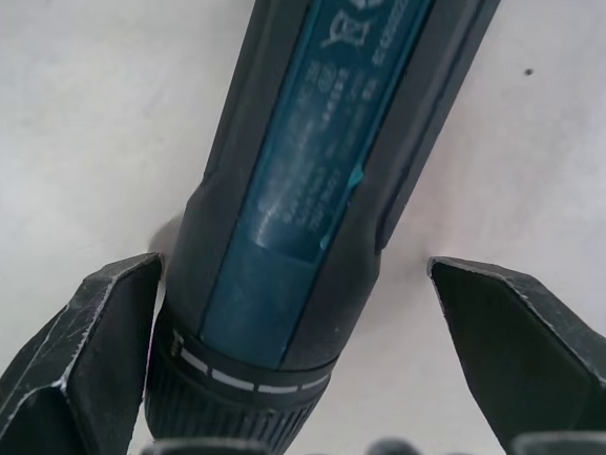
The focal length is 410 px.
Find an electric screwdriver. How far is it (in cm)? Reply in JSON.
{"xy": [356, 59], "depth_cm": 5.8}
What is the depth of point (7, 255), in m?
0.103
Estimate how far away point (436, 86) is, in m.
0.064
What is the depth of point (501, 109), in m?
0.087
